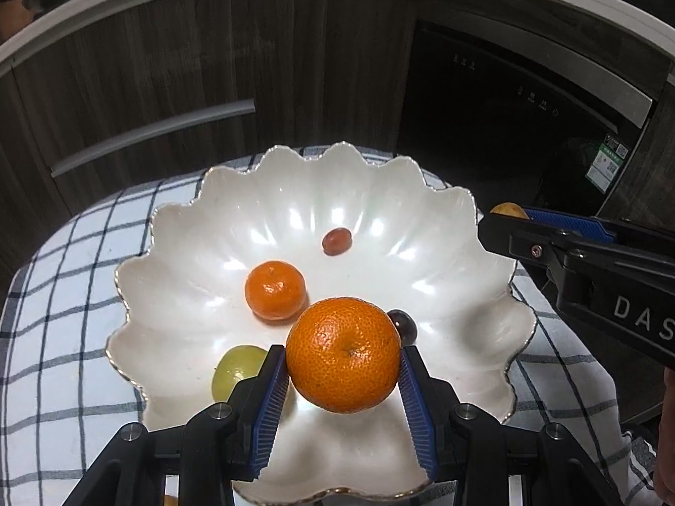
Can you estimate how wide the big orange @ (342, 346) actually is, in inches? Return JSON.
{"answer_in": 1.6}
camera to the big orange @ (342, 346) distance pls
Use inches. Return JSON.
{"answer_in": 4.1}
